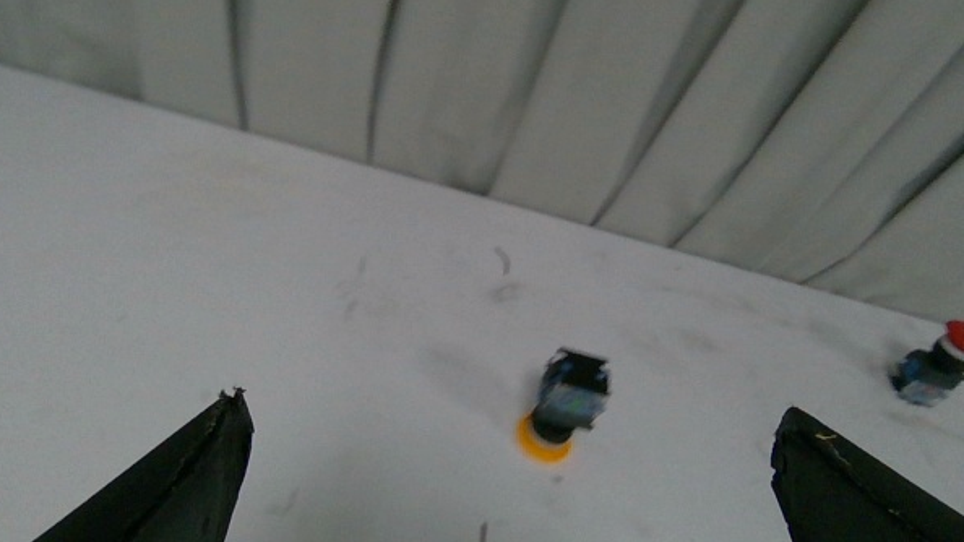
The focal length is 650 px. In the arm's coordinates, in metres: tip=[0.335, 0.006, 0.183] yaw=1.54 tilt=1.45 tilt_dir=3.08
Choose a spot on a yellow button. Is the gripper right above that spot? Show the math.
Yellow button: at (565, 406)
Spot straight below the gripper: below the image
Error right in the image ≈ 0.116 m
Error up in the image ≈ 0.192 m
Image right, in the arm's axes = (cos(yaw), sin(yaw)) = (cos(1.54), sin(1.54)) = (0.031, 1.000)
Image up, in the arm's axes = (-sin(yaw), cos(yaw)) = (-1.000, 0.031)
Move = error right × image right + error up × image up = 0.116 × (0.031, 1.000) + 0.192 × (-1.000, 0.031) = (-0.188, 0.122) m
Target = tip + move = (0.335, 0.006) + (-0.188, 0.122) = (0.147, 0.128) m
Length of the move = √((-0.188)² + 0.122²) = 0.224 m
Lined up (within 0.02 m)? 0.224 ≥ 0.02, so no
